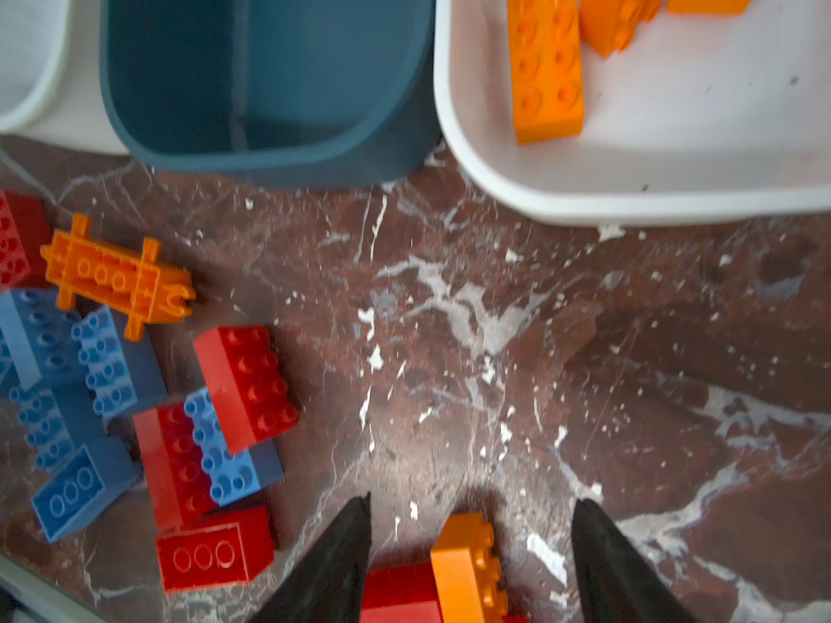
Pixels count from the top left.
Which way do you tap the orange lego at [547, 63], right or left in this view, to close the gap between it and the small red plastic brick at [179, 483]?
left
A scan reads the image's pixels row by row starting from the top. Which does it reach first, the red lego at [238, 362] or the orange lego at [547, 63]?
the orange lego
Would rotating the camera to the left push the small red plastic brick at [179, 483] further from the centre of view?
no
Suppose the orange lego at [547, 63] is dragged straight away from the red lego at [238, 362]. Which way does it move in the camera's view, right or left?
right
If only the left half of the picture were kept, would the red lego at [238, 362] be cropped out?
no
